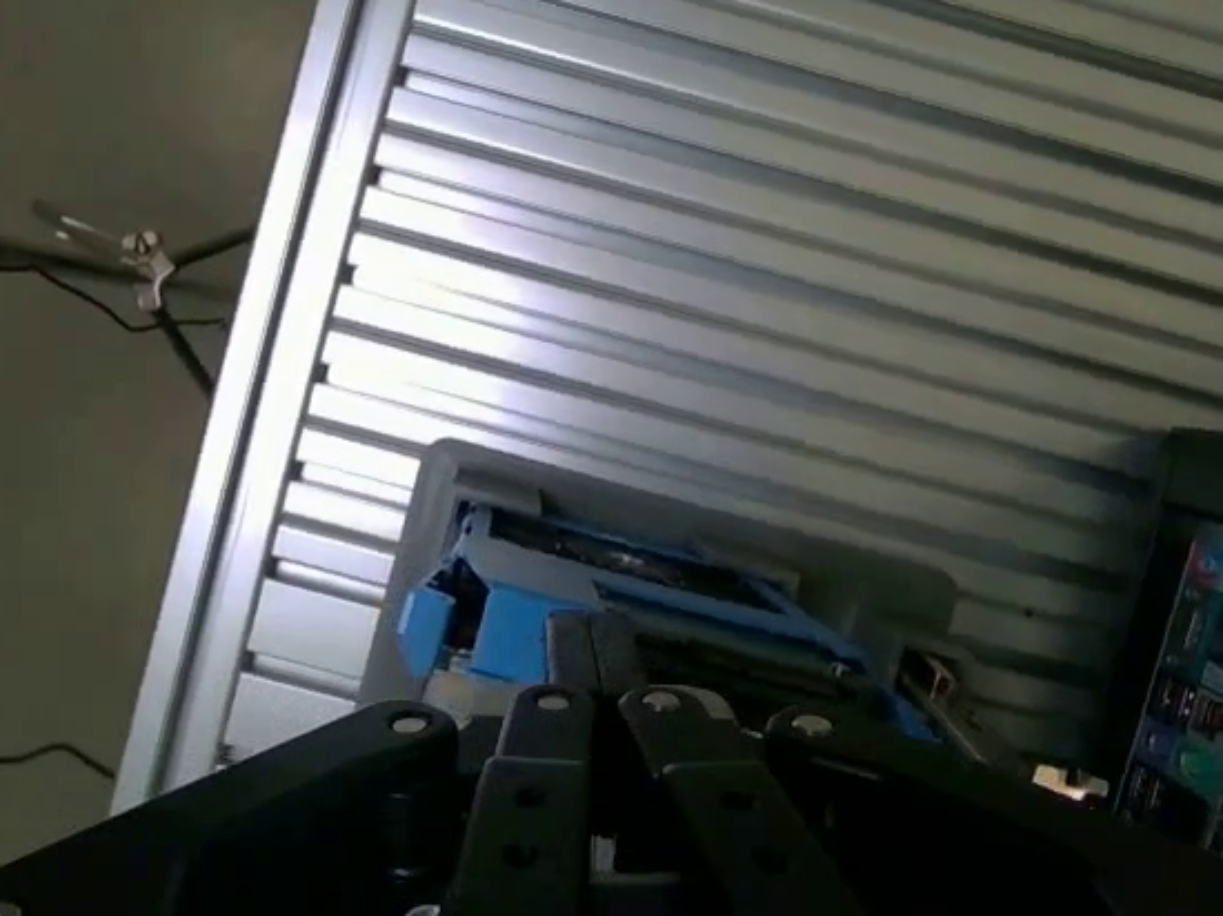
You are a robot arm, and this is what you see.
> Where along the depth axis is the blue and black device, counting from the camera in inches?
~7.3 inches.
